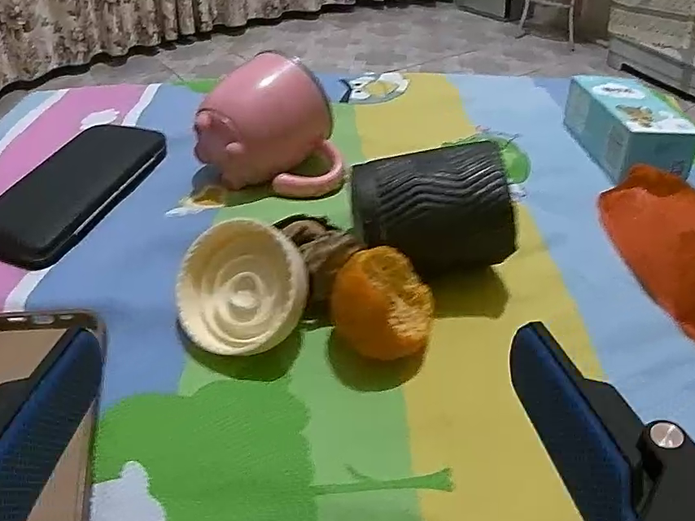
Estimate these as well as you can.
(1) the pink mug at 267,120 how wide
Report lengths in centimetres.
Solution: 9.2 cm
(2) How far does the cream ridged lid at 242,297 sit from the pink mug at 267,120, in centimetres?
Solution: 12.1 cm
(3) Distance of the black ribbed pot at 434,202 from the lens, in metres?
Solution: 0.219 m
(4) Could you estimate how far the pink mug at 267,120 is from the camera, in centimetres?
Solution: 30.3 cm
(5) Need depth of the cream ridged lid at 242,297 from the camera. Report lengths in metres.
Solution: 0.223 m
